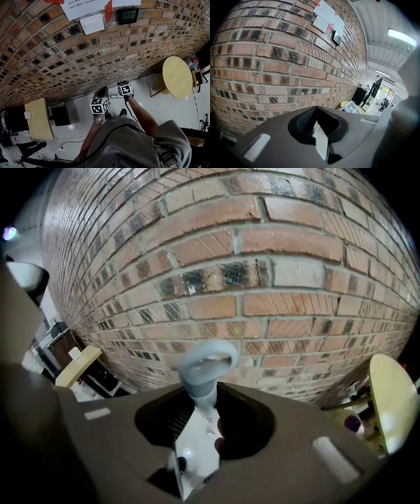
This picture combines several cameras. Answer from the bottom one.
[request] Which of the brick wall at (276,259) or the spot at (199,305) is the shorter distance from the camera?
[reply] The brick wall at (276,259).
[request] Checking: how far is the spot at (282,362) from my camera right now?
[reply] 10.0 inches.
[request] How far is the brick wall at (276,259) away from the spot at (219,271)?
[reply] 4.2 inches.
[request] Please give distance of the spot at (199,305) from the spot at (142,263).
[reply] 6.8 inches.
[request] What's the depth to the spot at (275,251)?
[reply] 4.7 inches.
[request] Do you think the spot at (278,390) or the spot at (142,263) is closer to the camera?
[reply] The spot at (142,263).
